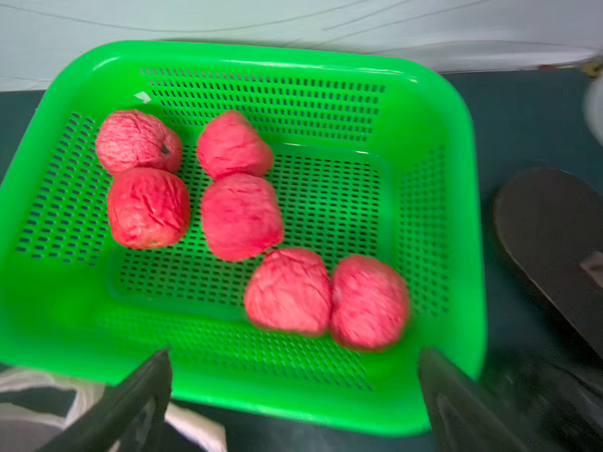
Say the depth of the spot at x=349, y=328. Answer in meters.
The depth is 0.205 m.
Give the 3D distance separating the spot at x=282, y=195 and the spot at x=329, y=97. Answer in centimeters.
approx 11.0 cm
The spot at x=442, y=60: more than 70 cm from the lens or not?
no
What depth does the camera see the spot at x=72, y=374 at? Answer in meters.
0.163 m, roughly.
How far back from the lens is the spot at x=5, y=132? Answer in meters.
Looks like 0.329 m.
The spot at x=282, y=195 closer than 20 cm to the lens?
no
